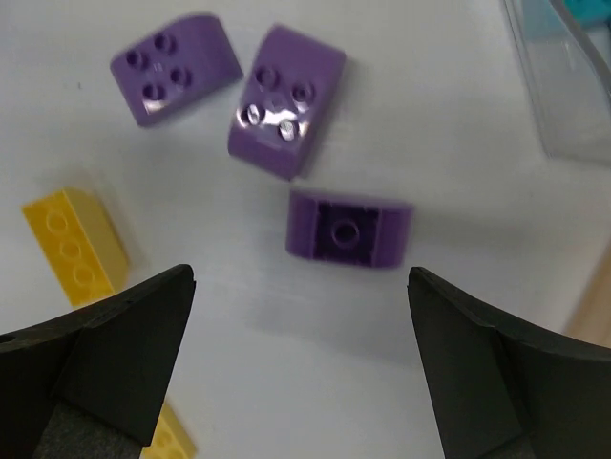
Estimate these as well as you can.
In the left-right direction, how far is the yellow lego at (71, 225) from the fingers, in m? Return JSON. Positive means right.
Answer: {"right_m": -0.126}
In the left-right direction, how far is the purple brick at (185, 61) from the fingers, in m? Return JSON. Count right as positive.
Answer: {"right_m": -0.055}
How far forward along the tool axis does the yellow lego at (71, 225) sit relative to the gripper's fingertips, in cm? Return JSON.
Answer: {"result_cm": 4.7}
